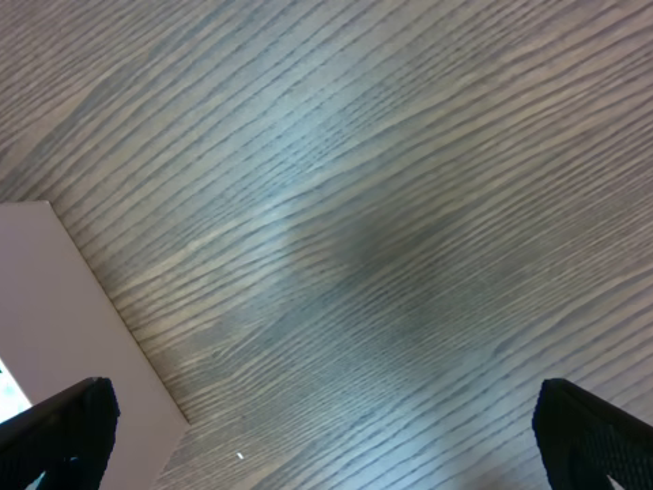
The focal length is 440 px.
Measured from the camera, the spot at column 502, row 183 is 28 cm away.
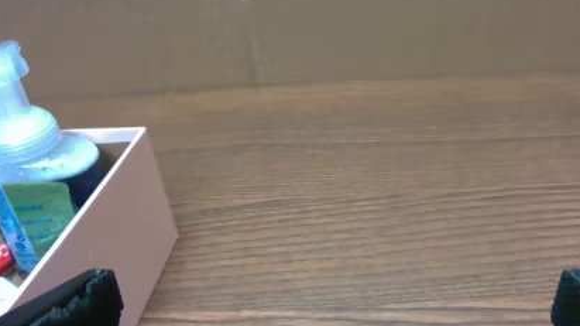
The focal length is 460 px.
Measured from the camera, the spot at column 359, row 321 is 30 cm away.
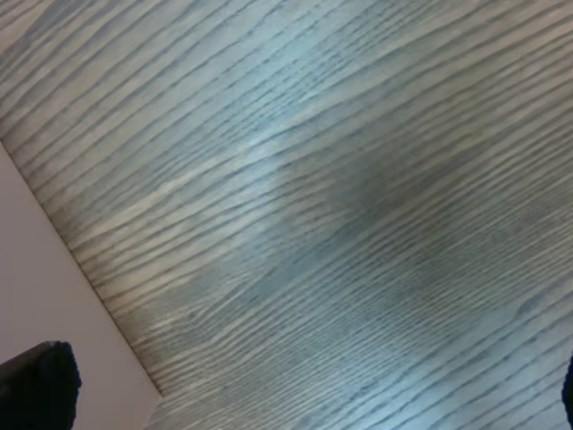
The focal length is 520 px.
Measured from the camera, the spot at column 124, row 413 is 29 cm away.
